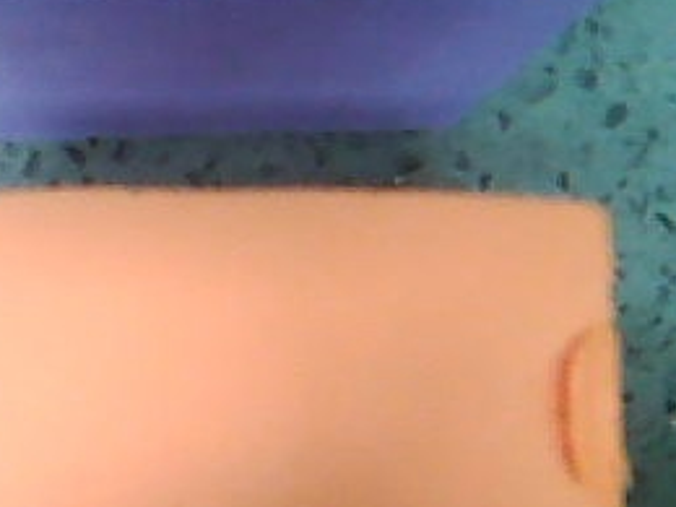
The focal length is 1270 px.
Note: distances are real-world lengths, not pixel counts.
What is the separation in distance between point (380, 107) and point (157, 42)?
3.7 centimetres

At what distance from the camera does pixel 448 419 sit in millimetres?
85

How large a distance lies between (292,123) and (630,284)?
0.043 m

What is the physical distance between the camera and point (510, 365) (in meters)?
0.086

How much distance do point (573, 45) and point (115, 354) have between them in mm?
88

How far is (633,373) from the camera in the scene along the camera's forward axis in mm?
151

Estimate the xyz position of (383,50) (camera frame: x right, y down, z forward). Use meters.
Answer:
(0.004, -0.017, 0.111)

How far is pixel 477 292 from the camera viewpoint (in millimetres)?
86

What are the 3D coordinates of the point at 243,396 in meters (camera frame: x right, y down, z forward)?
(-0.006, 0.009, 0.083)

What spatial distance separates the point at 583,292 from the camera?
0.087m

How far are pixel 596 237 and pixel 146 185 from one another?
0.231 ft

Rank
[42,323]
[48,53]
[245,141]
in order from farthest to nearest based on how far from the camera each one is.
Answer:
[245,141] > [48,53] > [42,323]

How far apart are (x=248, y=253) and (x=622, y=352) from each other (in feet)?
0.256

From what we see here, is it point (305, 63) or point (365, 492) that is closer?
point (365, 492)

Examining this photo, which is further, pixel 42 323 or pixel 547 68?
pixel 547 68

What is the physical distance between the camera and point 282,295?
8.4cm

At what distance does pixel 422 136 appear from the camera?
0.494 feet

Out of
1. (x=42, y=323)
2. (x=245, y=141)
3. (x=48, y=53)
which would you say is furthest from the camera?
(x=245, y=141)

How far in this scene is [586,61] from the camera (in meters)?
0.154

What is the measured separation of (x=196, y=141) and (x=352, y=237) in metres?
0.065

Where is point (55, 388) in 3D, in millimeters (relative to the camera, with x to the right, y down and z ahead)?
(-18, 9, 82)

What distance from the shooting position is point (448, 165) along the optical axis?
151 mm

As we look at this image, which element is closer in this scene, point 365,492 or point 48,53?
point 365,492
